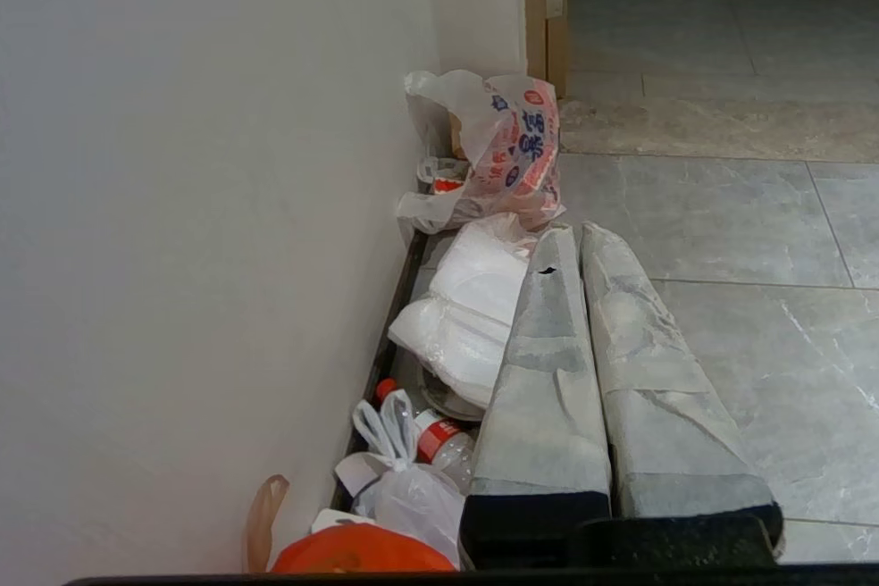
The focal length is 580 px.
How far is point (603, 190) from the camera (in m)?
1.190
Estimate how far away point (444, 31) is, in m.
1.108
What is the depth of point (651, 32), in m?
1.675
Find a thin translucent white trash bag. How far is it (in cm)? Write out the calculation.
Position in the image: (412, 502)
Opposite edges: (355, 513), (436, 469)
Size in the image = sqrt((436 - 355)^2 + (513 - 469)^2) = 92 px
Real size: about 10.8 cm
Depth = focal length * real size / size in the image = 580 * 10.8 / 92 = 68.1 cm
